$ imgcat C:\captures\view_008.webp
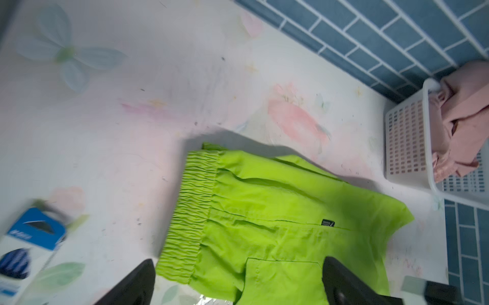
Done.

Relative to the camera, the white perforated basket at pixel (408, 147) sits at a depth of 42 centimeters.
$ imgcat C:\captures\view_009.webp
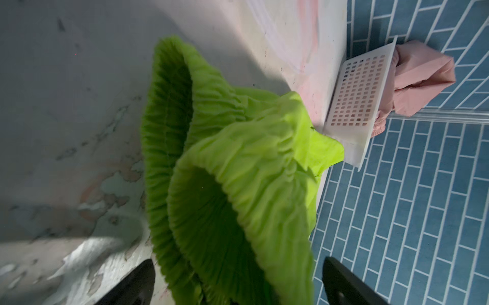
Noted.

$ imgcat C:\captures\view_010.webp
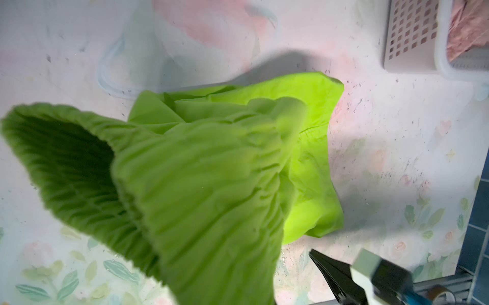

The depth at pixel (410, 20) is 25 centimeters.
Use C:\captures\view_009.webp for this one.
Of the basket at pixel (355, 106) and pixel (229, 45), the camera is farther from the basket at pixel (355, 106).
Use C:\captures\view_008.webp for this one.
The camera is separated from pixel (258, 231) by 28 centimeters.
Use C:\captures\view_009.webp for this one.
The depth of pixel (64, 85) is 7 centimeters.
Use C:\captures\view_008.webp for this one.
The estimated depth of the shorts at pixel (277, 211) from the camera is 30 centimeters.
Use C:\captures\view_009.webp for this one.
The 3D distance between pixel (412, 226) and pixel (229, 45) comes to 87 centimeters.
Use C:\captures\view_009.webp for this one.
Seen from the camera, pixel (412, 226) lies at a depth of 63 centimeters.
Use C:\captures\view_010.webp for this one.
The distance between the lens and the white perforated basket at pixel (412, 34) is 25 centimeters.
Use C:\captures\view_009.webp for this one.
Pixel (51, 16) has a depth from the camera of 6 centimeters.
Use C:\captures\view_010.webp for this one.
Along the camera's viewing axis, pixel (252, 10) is 26 centimeters out.
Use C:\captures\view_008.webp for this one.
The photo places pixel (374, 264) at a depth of 38 centimeters.
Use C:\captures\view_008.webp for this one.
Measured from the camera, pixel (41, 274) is 20 centimeters away.
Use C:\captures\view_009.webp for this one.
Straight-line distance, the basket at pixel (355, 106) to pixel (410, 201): 51 centimeters.
